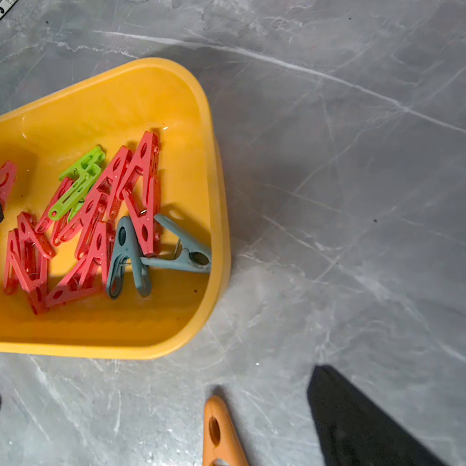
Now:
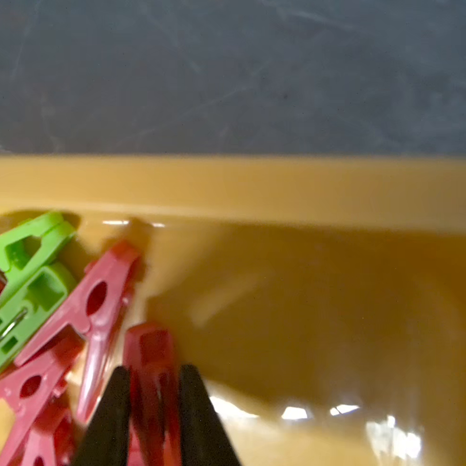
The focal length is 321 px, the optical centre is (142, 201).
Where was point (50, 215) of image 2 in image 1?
[87, 144]
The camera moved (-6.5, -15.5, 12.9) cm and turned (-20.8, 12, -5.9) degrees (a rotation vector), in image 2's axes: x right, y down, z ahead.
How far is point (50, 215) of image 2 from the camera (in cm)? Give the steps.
Same point in image 1: (87, 144)
Lens distortion: small
Without the rotation = (87, 144) rotated by (20.8, -12, 5.9) degrees = (13, -11)
Shift in y = -11 - 215 = -226 px
Pixels from centre = -11 - 201 = -212 px
Depth = (focal length · move down - pixels from centre · move ahead) / shift = (321 · (-15.5) - (-212) · 12.9) / (-226) = (-4975.5 - (-2734.8)) / (-226) = -2240.7 / (-226) = 9.9 cm
